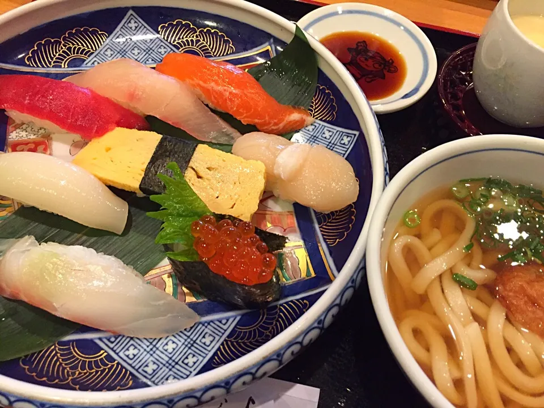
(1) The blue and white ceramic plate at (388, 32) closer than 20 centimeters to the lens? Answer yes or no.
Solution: No
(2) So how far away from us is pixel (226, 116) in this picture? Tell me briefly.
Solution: Maybe 29.5 centimeters.
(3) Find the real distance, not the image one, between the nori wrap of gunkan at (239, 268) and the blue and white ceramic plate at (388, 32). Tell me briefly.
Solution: Just about 20.8 centimeters.
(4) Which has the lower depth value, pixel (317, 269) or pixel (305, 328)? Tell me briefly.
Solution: Pixel (305, 328) is closer to the camera.
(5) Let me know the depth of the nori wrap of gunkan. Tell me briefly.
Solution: Depth: 22.4 centimeters.
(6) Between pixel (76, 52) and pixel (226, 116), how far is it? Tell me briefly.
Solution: Estimated: 9.0 centimeters.
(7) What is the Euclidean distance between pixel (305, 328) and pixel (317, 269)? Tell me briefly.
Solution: 3.9 centimeters or so.
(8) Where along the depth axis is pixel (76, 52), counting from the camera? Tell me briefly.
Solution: Looks like 30.4 centimeters.
